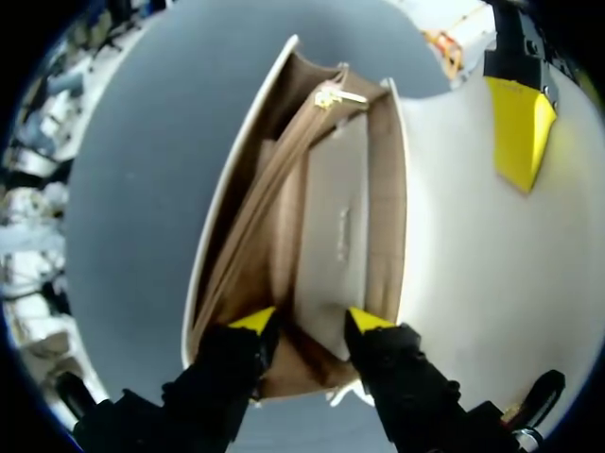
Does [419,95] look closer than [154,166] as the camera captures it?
No

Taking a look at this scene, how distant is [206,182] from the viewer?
165 mm

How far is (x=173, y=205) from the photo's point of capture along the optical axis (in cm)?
15.5

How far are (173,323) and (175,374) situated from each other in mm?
70

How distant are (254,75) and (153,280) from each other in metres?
0.252

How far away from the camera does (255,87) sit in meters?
0.178

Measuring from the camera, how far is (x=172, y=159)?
15.3 cm

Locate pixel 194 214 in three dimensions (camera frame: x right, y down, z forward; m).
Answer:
(-0.108, -0.019, 0.162)

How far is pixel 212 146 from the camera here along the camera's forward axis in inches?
6.53

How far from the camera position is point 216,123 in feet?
0.546

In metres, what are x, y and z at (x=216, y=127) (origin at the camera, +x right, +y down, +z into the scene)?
(-0.098, -0.109, 0.166)

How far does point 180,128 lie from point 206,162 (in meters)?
0.056

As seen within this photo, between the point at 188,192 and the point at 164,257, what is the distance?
0.065 meters

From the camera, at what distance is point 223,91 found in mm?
167

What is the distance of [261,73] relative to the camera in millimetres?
179

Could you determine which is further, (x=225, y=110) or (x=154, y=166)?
(x=225, y=110)

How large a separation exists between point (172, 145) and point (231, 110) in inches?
2.80

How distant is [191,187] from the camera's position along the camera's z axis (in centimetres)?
16.1

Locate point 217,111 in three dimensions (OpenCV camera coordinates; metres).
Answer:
(-0.100, -0.130, 0.166)

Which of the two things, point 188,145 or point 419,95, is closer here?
point 188,145

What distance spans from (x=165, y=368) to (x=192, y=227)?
166 millimetres
